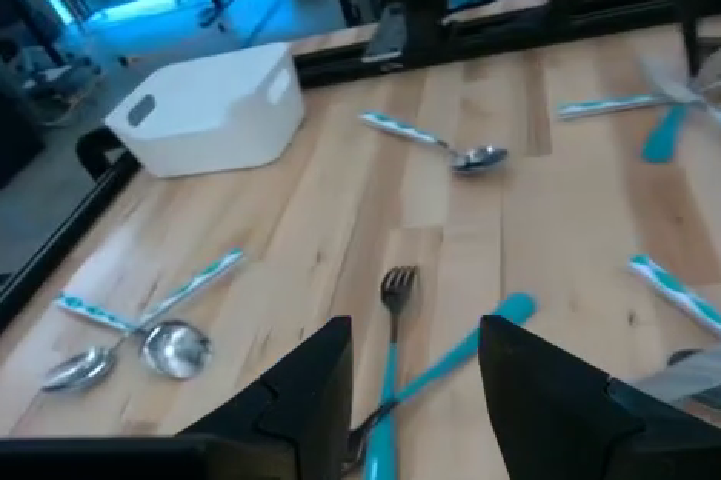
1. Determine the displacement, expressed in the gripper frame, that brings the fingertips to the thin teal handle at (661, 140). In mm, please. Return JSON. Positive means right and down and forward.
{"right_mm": 219, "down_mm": -5, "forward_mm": 303}
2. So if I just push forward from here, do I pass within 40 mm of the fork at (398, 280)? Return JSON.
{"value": false}
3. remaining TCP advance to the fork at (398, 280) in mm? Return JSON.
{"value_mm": 232}
